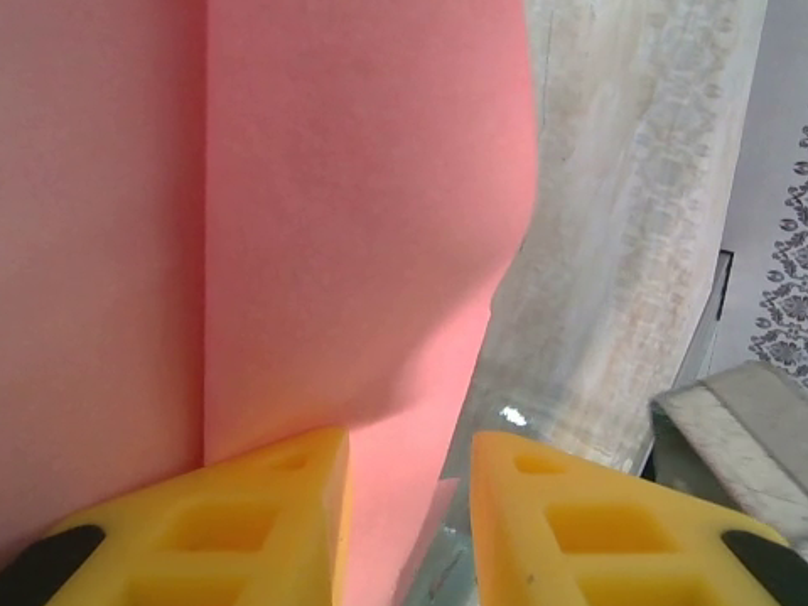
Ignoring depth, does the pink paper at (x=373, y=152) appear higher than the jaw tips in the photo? Yes.
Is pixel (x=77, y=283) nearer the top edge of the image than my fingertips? Yes.
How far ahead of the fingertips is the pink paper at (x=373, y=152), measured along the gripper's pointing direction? 0.014 m from the fingertips.
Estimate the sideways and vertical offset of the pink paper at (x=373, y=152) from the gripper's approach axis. Move 0.005 m to the left and 0.041 m up.
